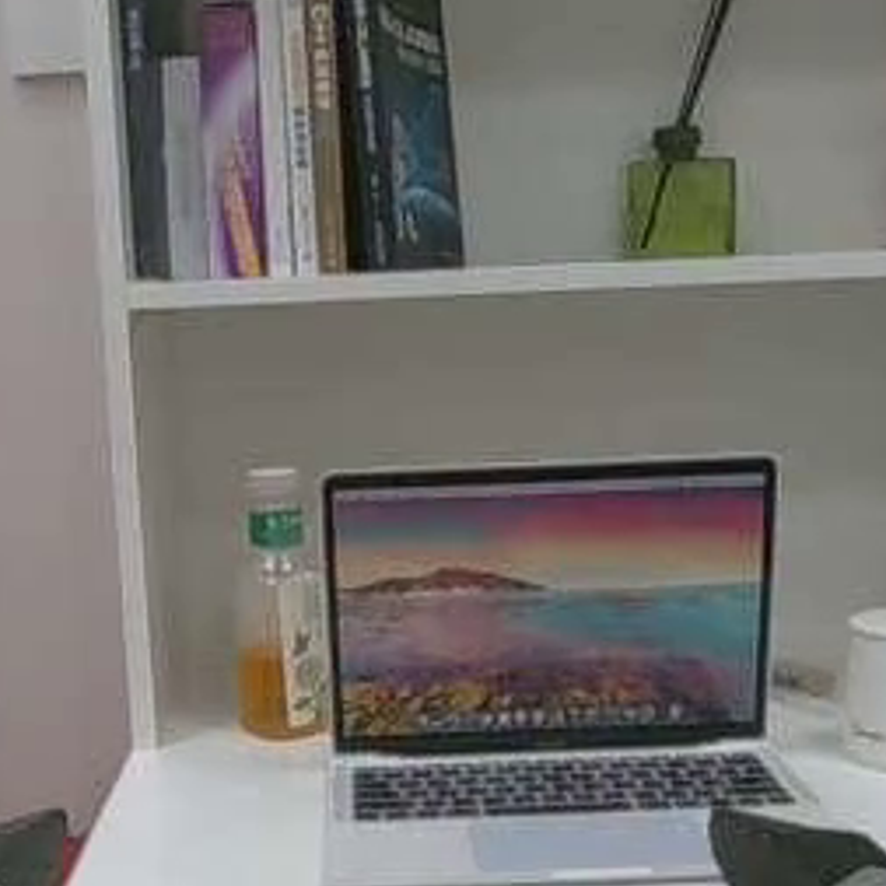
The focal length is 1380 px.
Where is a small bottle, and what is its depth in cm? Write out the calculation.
Pixel: (281, 597)
Opposite edges: (281, 471), (281, 737)
Size in pixels = 737 - 471 = 266 px
Physical size ≈ 20.2 cm
Distance = focal length · physical size / size in pixels = 1380 · 20.2 / 266 = 104.8 cm
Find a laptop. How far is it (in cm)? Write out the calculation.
Pixel: (544, 625)
Opposite edges: (333, 682), (764, 667)
Size in pixels = √((764 - 333)² + (682 - 667)²) = 431 px
Physical size ≈ 29.3 cm
Distance = focal length · physical size / size in pixels = 1380 · 29.3 / 431 = 93.8 cm
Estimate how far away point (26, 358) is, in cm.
124.3
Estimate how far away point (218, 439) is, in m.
1.244
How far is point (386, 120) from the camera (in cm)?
103.2
